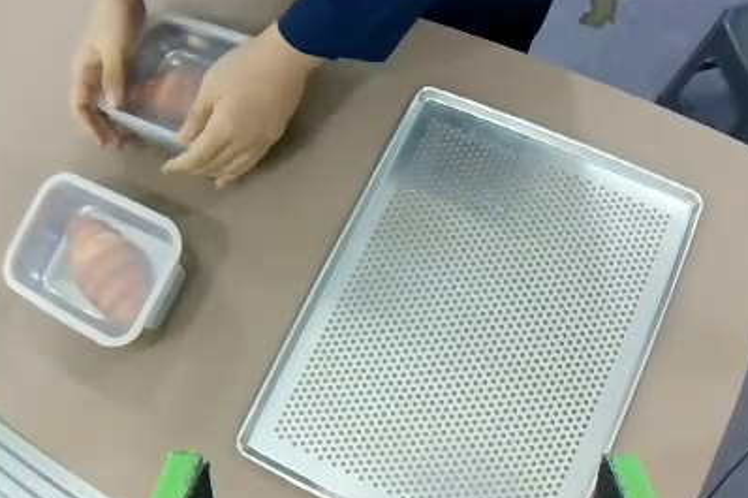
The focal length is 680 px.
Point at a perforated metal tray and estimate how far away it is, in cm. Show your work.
Position in the image: (446, 395)
Opposite edges: (329, 260), (627, 403)
Apparent size = sqrt((627 - 329)^2 + (403 - 260)^2) = 331 px
Actual size: about 30.8 cm
Distance from the camera = focal length * actual size / apparent size = 680 * 30.8 / 331 = 63.3 cm
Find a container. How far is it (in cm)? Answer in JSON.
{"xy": [179, 47], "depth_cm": 72.3}
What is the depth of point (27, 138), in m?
0.737
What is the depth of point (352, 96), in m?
0.696
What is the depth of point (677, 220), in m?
0.622
